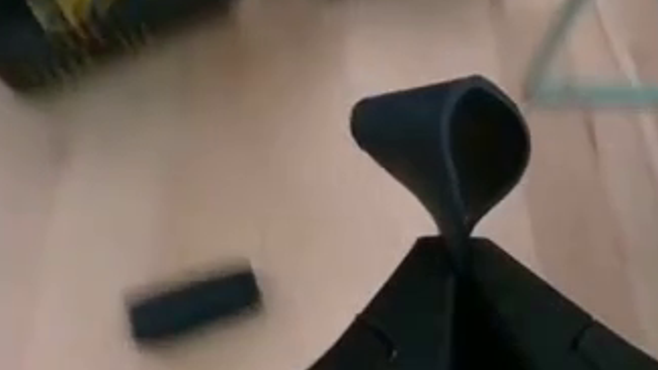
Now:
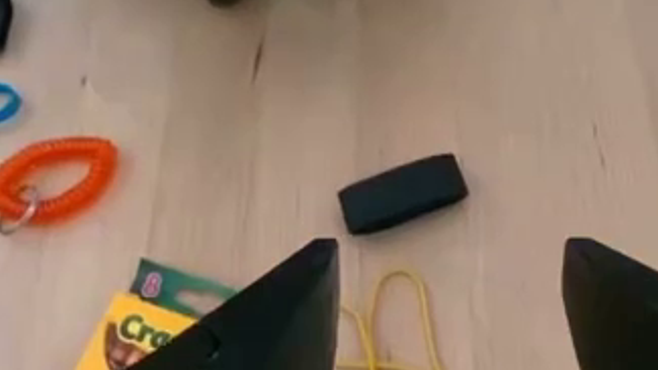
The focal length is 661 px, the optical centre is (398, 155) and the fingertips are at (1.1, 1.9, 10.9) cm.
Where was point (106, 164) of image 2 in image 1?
out of view
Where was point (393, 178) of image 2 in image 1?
[188, 295]
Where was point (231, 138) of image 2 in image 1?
[17, 239]
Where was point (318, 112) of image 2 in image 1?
[118, 211]
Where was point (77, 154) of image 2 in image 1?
out of view
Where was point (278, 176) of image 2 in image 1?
[65, 278]
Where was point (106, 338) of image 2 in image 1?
out of view
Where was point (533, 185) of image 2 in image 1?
[330, 296]
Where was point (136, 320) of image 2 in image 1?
out of view
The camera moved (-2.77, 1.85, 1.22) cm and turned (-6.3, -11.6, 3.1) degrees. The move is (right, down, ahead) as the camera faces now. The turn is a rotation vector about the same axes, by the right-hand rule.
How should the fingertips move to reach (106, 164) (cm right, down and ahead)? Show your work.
Match in image 1: out of view, so can't triangulate
Depth ≈ 30.7 cm
Right of the camera = (x - centre x) * depth / focal length = (106 - 398) * 30.7 / 661 = -13.6 cm
Down from the camera = (y - centre y) * depth / focal length = (164 - 155) * 30.7 / 661 = 0.4 cm
From the fingertips = (right, down, depth) - fingertips = (-13.6, 0.4, 30.7) - (1.1, 1.9, 10.9) = (-14.7, -1.5, 19.8) cm
Would closing now pinch that exact spot? no
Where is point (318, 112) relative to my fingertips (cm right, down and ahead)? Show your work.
Match in image 1: (118, 211)
Lens distortion: small
Corrected for the turn = (118, 211) rotated by (6.3, 11.6, -3.1) degrees = (267, 147)
Parallax in x = 267 - 318 = -51 px
Pixels from centre = 267 - 398 = -131 px
Depth = (focal length * move right - pixels from centre * move ahead) / parallax = (661 * (-2.77) - (-131) * 1.22) / (-51) = (-1830.97 - (-159.82)) / (-51) = -1671.15 / (-51) = 32.8 cm
Right of the camera = (x - centre x) * depth / focal length = (318 - 398) * 32.8 / 661 = -4.0 cm
Down from the camera = (y - centre y) * depth / focal length = (112 - 155) * 32.8 / 661 = -2.1 cm
From the fingertips = (right, down, depth) - fingertips = (-4.0, -2.1, 32.8) - (1.1, 1.9, 10.9) = (-5.1, -4.0, 21.9) cm
Would closing now pinch that exact spot? no
